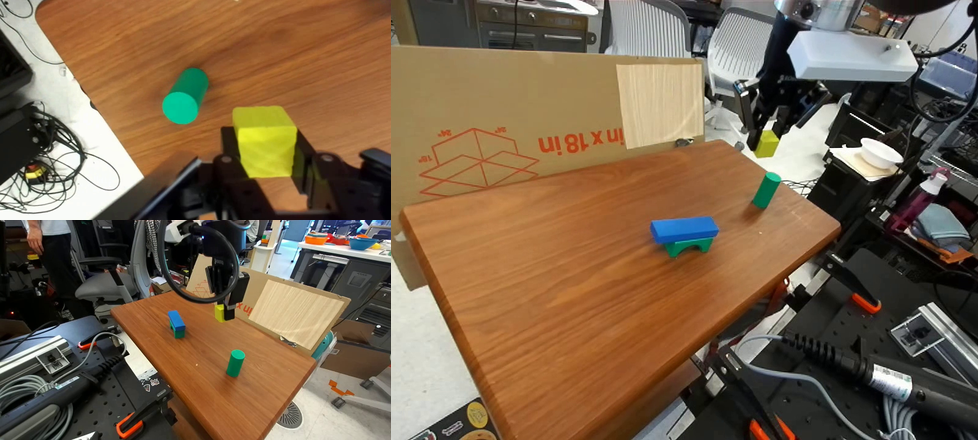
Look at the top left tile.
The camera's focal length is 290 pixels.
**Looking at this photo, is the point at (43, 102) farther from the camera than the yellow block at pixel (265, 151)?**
Yep.

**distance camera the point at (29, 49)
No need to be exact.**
Roughly 119 cm.

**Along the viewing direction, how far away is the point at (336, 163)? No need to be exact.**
I'd say 12 cm.

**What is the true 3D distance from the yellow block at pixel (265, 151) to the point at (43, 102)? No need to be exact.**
About 133 cm.

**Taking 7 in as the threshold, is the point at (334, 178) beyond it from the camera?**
Nope.

